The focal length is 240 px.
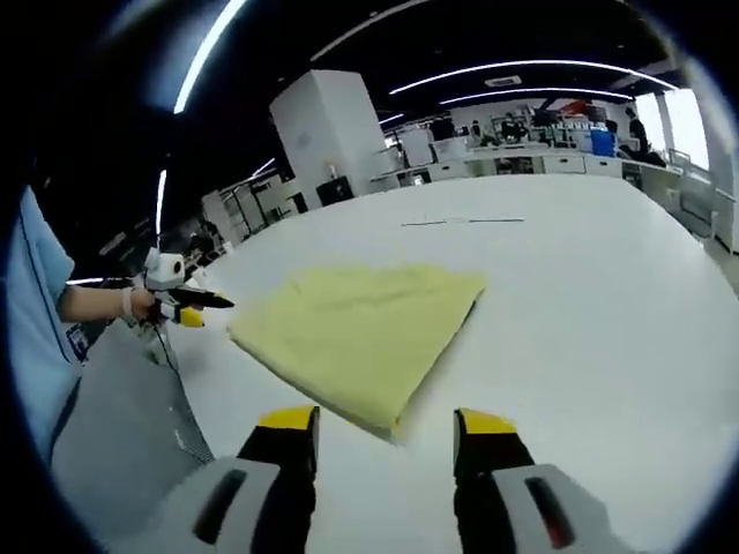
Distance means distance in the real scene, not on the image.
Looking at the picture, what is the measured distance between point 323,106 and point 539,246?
3000mm

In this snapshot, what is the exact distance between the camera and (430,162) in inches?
87.35

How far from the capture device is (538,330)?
7.70 inches

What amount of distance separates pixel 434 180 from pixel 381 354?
7.925ft

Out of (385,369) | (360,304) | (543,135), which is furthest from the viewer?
(543,135)

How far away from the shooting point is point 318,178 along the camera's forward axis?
9.360 ft

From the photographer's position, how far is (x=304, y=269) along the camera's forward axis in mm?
526

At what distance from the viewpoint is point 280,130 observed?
2.662 m

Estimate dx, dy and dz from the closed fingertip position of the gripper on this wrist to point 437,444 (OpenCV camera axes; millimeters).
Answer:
(27, 49, 16)

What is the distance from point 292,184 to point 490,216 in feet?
11.312

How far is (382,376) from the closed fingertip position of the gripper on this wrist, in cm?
7.7

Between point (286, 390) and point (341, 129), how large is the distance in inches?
120.23

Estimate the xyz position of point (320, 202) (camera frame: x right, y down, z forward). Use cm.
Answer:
(-83.9, -126.6, 308.0)

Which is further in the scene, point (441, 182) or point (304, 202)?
point (304, 202)

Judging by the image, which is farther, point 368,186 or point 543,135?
point 543,135

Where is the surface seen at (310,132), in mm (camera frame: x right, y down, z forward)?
(-914, -2073, 2490)

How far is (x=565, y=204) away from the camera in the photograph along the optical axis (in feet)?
1.397

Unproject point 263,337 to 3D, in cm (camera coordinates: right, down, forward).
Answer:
(-17.4, 6.2, 32.5)

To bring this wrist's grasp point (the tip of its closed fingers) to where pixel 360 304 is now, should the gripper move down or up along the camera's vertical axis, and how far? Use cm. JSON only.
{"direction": "up", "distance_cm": 4.3}

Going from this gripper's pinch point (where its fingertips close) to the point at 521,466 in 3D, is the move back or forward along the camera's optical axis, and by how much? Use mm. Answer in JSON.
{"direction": "back", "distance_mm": 75}

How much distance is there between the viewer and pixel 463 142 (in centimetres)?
210.7

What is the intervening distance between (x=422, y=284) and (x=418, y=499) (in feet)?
0.841

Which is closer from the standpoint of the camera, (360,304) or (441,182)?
(360,304)

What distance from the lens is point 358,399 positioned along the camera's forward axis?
7.36 inches

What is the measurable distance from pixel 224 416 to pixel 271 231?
1507mm

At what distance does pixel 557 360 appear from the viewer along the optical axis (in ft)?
0.529

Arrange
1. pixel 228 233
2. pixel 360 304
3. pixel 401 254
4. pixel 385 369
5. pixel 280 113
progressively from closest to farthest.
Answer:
pixel 385 369, pixel 360 304, pixel 401 254, pixel 280 113, pixel 228 233
